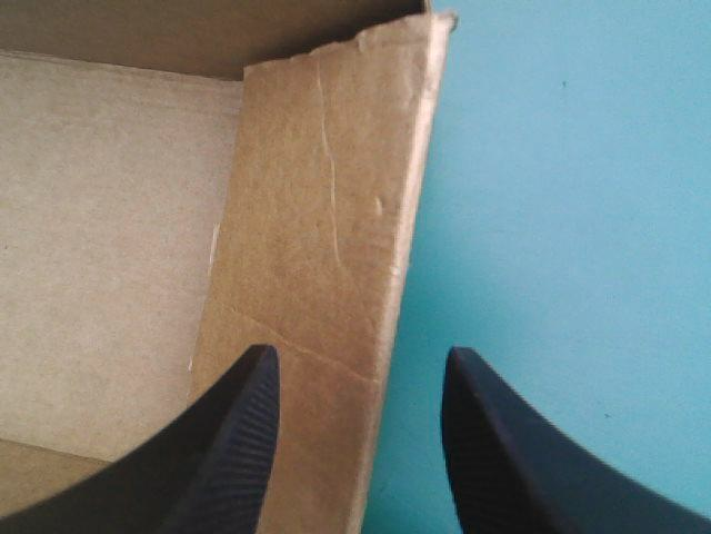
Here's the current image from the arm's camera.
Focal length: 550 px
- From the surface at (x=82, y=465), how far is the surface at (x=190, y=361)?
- 0.064 m.
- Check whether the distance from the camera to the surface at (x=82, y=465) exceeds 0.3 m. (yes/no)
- No.
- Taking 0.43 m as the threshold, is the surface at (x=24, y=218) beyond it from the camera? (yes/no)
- No.
